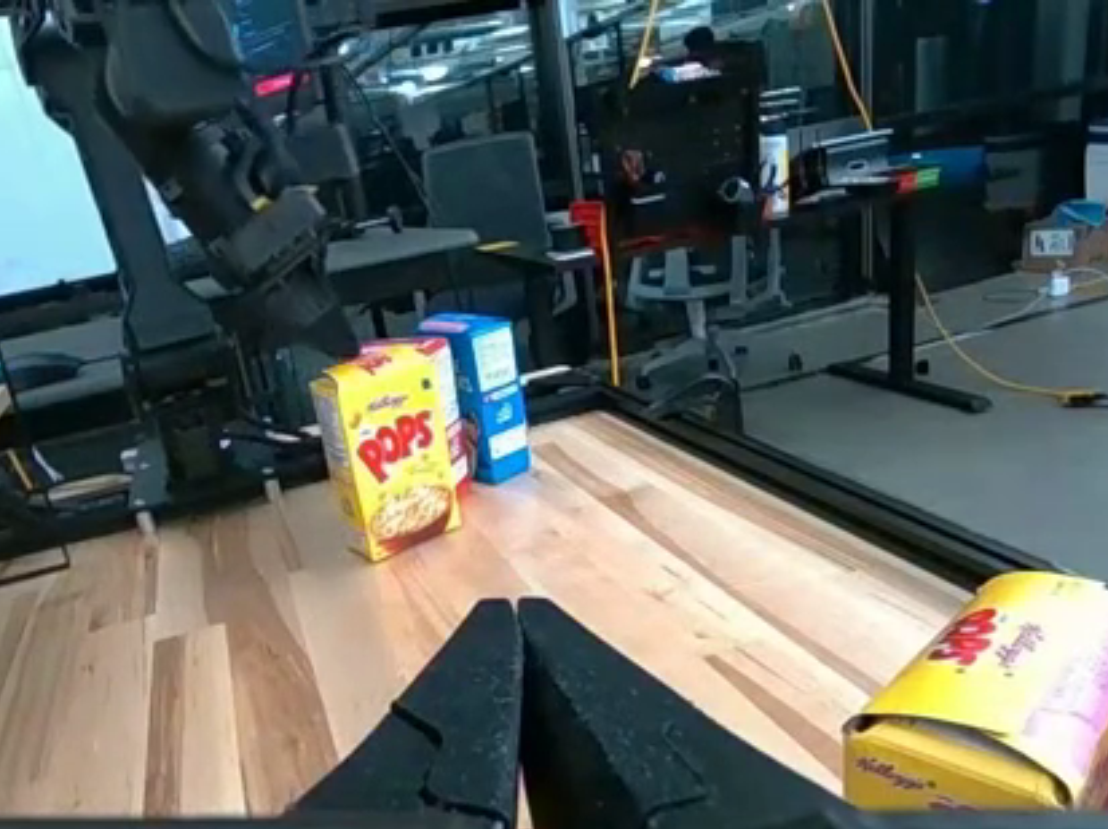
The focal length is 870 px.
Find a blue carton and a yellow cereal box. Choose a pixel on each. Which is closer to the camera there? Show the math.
Blue carton: at (481, 336), depth ≈ 65.1 cm
Yellow cereal box: at (379, 390), depth ≈ 57.2 cm
Depths: 57.2 < 65.1
Closer: yellow cereal box
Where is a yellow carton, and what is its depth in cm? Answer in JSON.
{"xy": [1004, 725], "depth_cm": 16.7}
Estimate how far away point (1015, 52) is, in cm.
369.9
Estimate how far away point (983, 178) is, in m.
2.981
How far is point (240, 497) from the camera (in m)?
0.747
